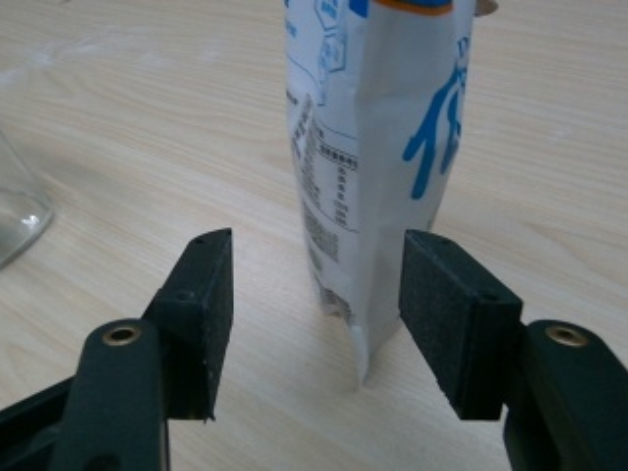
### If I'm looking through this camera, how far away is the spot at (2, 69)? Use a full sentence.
The spot at (2, 69) is at a depth of 15.2 in.

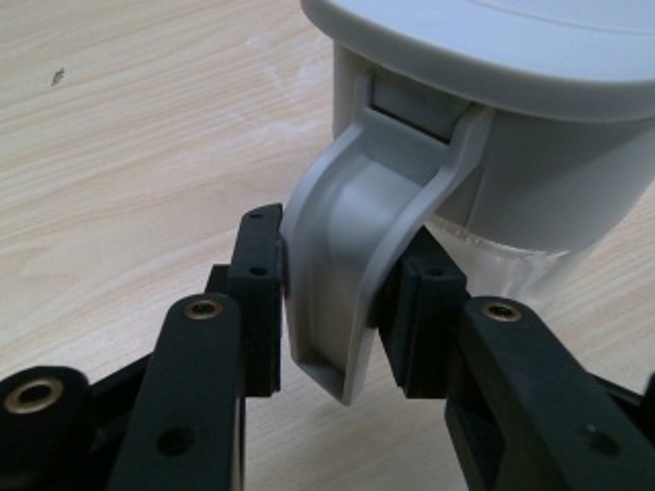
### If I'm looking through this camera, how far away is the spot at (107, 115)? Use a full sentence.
The spot at (107, 115) is at a depth of 9.0 in.

